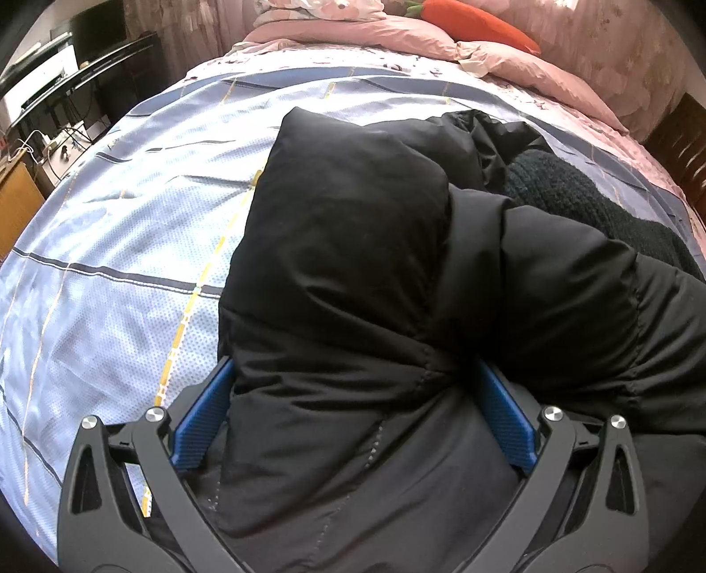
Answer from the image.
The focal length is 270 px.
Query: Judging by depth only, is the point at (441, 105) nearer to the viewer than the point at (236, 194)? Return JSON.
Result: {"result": false}
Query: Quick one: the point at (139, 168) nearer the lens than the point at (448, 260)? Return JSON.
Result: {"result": false}
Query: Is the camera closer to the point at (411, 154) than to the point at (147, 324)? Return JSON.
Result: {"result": true}
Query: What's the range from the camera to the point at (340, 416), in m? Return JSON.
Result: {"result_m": 0.080}
